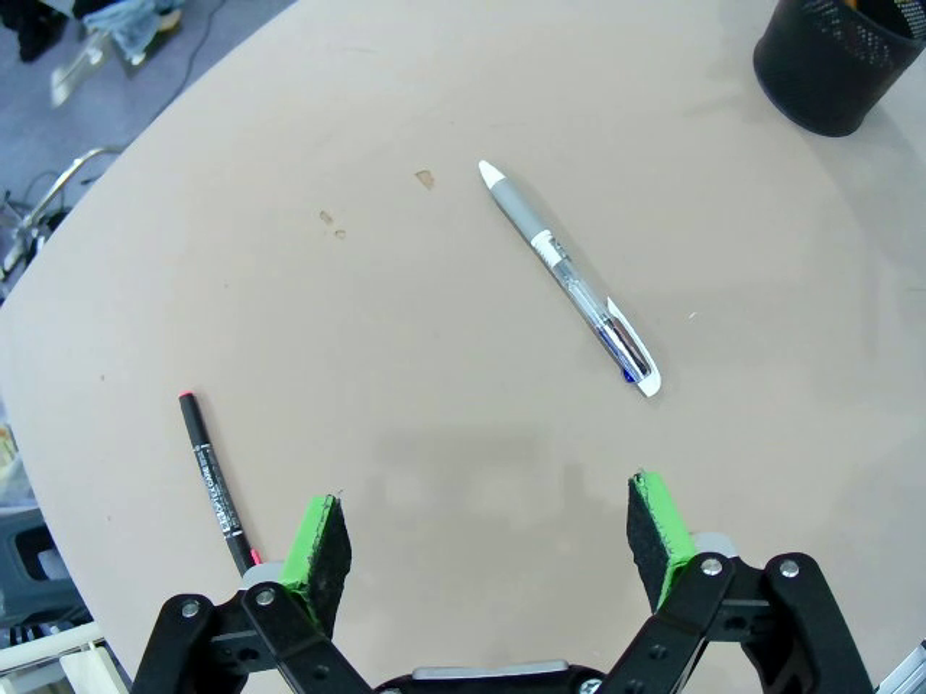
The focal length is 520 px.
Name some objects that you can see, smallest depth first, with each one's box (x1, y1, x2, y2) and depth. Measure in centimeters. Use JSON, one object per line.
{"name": "black mesh pen holder", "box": [754, 0, 926, 136], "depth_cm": 18.2}
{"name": "white and gray pen", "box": [479, 160, 661, 396], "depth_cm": 23.8}
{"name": "black marker pen", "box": [179, 392, 260, 575], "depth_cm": 25.3}

